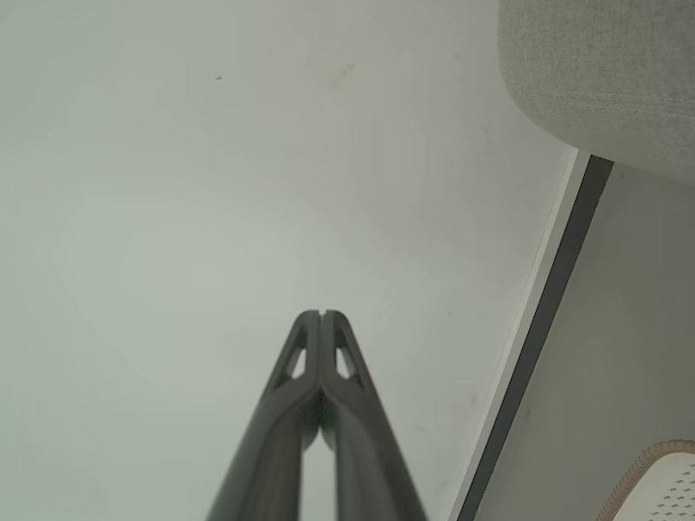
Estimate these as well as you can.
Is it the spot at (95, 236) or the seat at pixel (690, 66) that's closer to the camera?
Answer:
It looks like the seat at pixel (690, 66) is nearer.
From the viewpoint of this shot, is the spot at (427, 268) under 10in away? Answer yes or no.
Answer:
No
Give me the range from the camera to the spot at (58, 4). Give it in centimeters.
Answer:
I'd estimate 50.6cm.
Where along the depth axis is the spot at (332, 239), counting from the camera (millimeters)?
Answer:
The spot at (332, 239) sits about 665mm away.
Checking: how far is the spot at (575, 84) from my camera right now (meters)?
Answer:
The spot at (575, 84) sits about 0.275m away.
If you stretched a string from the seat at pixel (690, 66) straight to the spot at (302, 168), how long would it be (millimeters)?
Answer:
I get 483mm.
